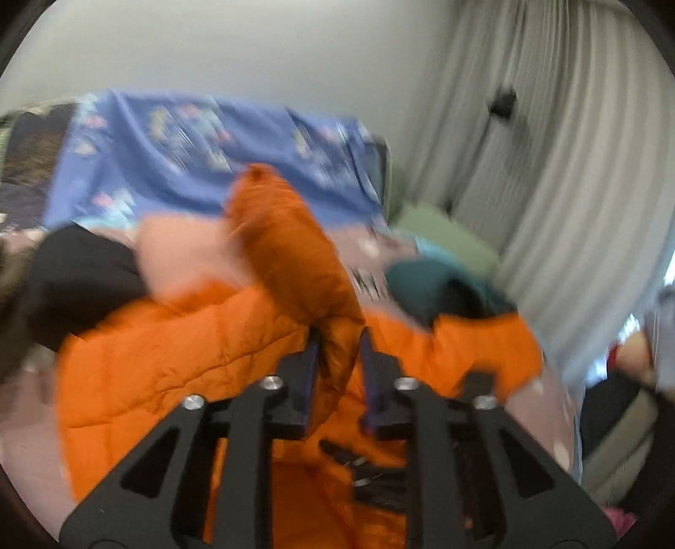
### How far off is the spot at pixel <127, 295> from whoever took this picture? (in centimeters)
Relative to the camera, the spot at pixel <127, 295> sits at a depth of 22.8 cm.

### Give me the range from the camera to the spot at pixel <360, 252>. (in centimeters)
By my estimate, the spot at pixel <360, 252> is 78.0 cm from the camera.

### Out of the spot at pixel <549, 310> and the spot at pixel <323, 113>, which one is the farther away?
Of the two, the spot at pixel <549, 310> and the spot at pixel <323, 113>, the farther is the spot at pixel <323, 113>.

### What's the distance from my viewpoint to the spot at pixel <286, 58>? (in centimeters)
The camera sees the spot at pixel <286, 58> at a depth of 88.3 cm.

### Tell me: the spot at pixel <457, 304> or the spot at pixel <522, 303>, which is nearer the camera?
Measured from the camera, the closer of the spot at pixel <457, 304> and the spot at pixel <522, 303> is the spot at pixel <457, 304>.

